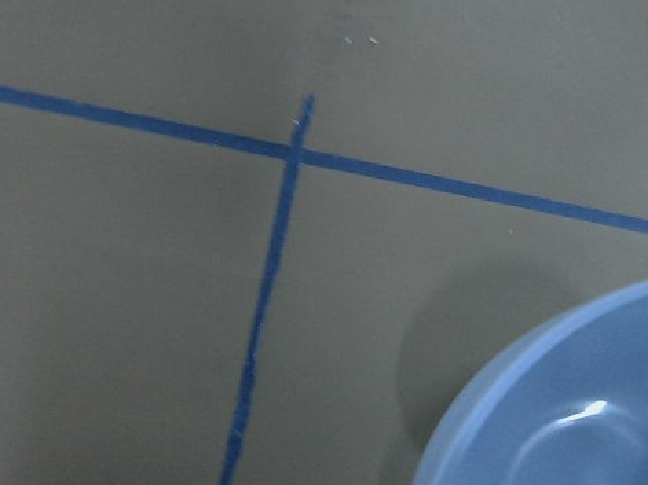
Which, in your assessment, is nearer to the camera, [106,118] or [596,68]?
[106,118]

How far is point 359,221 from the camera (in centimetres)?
41.8

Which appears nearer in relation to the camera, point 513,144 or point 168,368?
point 168,368

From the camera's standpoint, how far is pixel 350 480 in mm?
417

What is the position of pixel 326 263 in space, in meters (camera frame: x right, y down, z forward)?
(0.002, 0.013, 0.415)

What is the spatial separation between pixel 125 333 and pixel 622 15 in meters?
0.405

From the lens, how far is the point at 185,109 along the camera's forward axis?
1.324 ft

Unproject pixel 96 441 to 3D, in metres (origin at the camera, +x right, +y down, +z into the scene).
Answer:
(-0.138, 0.121, 0.396)

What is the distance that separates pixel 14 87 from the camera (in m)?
0.389

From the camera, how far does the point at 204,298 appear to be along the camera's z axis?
404mm

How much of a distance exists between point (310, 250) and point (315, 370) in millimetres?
77

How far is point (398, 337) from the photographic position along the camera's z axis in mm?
422

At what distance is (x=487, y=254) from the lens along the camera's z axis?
0.432 m

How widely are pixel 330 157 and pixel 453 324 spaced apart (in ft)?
0.457

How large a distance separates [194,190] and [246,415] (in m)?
0.146

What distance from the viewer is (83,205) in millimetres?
395

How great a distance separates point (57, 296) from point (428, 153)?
251 millimetres

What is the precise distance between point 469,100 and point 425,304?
14.2cm

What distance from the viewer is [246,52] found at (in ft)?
1.341

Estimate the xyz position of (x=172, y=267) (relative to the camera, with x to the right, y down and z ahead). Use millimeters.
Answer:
(-94, 15, 401)
